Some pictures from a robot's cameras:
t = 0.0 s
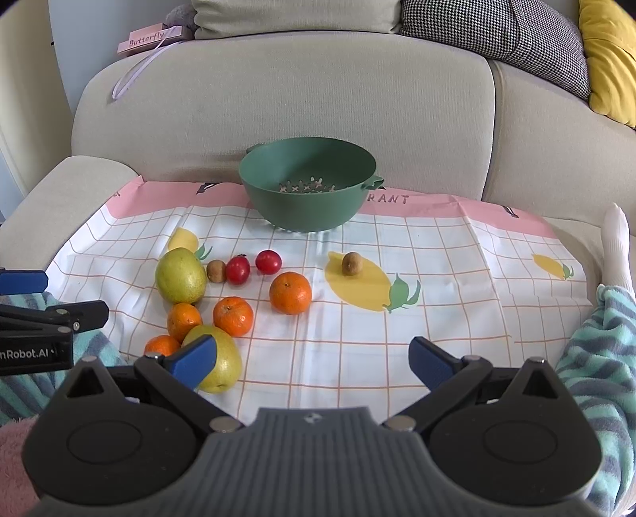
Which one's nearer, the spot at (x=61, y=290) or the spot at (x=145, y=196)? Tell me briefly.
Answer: Going with the spot at (x=61, y=290).
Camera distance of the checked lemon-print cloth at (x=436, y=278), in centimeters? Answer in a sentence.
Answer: I'd estimate 35.7 centimeters.
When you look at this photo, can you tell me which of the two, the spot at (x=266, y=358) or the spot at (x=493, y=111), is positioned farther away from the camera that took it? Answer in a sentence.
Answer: The spot at (x=493, y=111) is the more distant one.
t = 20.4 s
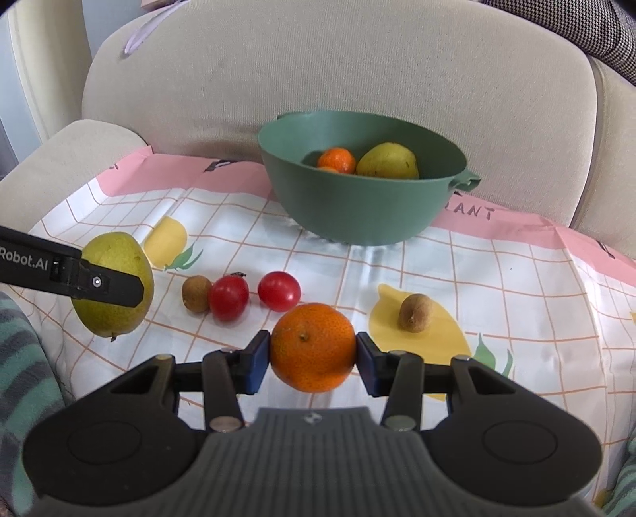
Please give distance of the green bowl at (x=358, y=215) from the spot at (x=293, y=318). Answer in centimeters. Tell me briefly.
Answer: Estimated: 10.7 centimeters.
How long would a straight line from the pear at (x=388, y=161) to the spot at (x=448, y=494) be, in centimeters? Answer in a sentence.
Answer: My estimate is 29.3 centimeters.
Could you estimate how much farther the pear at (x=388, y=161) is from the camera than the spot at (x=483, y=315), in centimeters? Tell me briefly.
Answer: Just about 7.1 centimeters.
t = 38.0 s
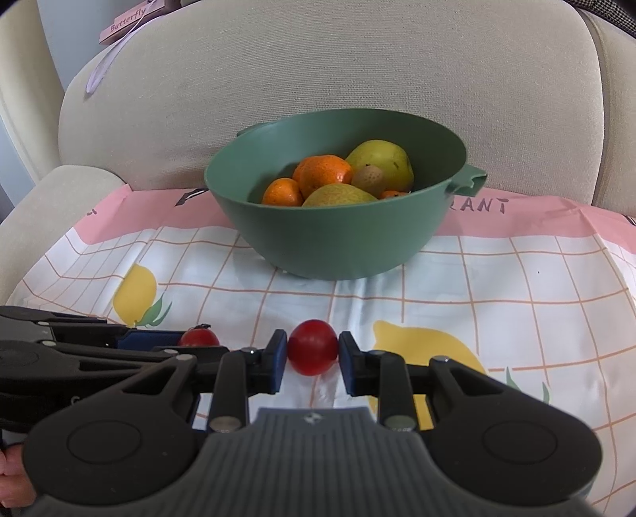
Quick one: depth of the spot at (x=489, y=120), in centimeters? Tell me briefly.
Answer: Looks like 25.9 centimeters.
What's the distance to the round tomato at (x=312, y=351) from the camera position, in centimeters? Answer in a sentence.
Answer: The round tomato at (x=312, y=351) sits about 14.1 centimeters away.
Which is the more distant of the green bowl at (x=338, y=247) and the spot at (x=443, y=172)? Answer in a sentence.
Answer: The spot at (x=443, y=172) is farther.
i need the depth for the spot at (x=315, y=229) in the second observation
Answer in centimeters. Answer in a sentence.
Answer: It's roughly 24.7 centimeters from the lens.
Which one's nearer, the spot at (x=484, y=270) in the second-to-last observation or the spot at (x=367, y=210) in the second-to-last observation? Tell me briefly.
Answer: Looks like the spot at (x=367, y=210) in the second-to-last observation.
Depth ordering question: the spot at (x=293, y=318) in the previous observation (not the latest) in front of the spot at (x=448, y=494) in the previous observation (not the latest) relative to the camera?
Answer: No
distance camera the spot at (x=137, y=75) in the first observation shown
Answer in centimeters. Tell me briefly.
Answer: Maybe 44.7 centimeters.
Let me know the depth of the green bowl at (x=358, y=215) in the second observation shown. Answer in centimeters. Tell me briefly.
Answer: Depth: 21.0 centimeters.
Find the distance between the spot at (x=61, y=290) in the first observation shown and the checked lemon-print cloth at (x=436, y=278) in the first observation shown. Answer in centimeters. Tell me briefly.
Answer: Estimated: 55.9 centimeters.
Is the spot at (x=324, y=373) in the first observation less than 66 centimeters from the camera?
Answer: Yes
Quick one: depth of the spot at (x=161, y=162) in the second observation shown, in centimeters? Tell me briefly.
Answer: Looks like 41.9 centimeters.
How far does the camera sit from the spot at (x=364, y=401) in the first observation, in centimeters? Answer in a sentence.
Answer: That's 26.6 centimeters.
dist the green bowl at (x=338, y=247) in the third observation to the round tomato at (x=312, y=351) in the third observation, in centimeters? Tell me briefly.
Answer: About 5.9 centimeters apart.
